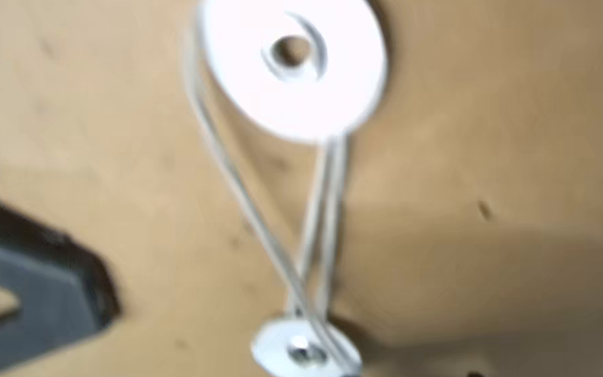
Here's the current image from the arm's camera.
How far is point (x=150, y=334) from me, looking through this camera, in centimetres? 11.6
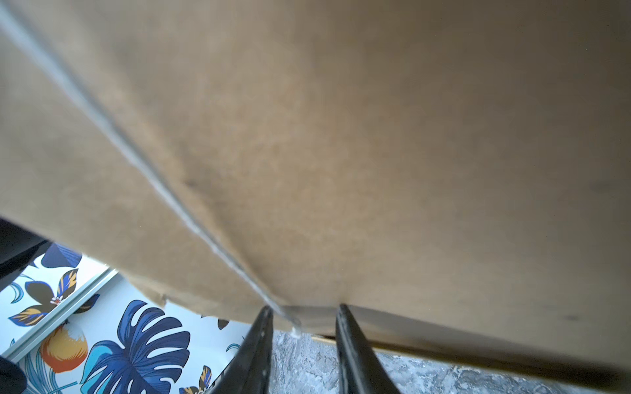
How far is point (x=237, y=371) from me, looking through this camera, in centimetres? 6.1
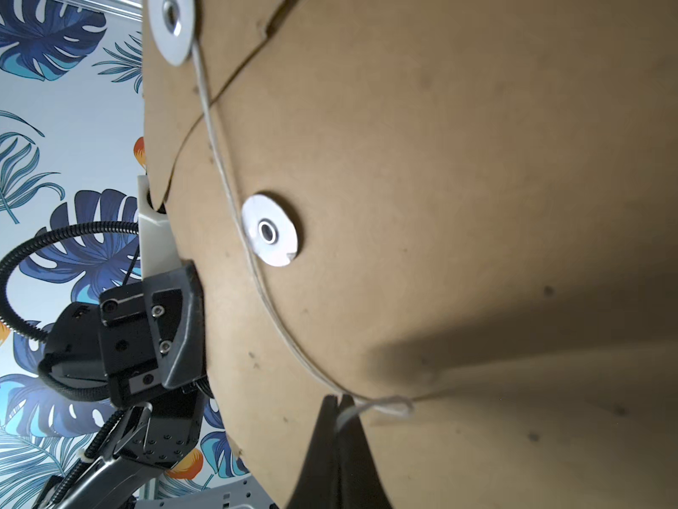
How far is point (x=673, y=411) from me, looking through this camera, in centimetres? 5.2
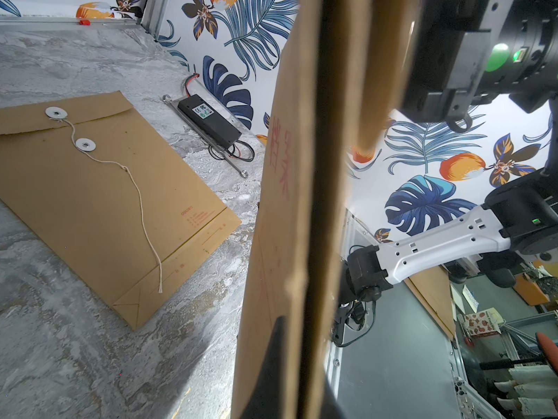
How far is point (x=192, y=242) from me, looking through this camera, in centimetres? 41.3
